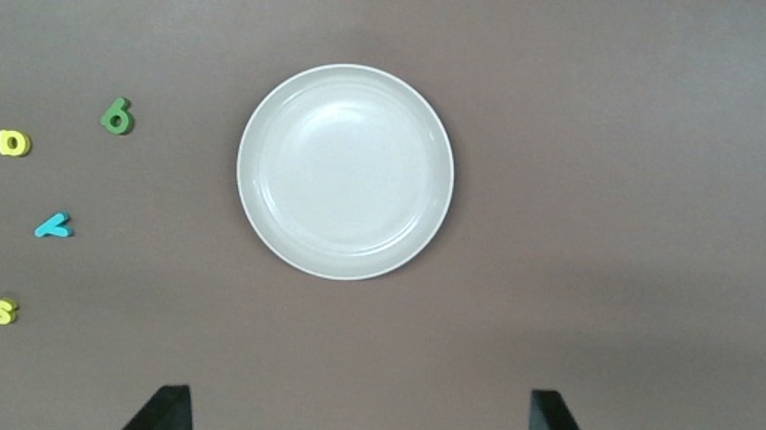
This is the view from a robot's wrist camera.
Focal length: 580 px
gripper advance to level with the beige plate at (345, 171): 0.390 meters
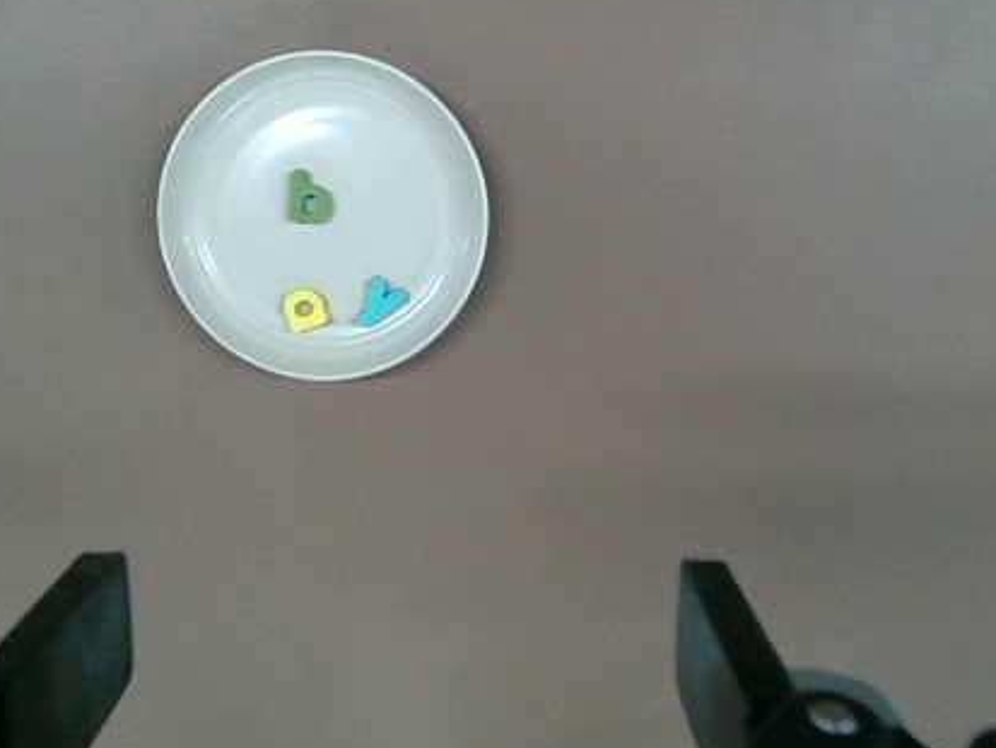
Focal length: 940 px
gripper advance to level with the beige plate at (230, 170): 0.423 meters
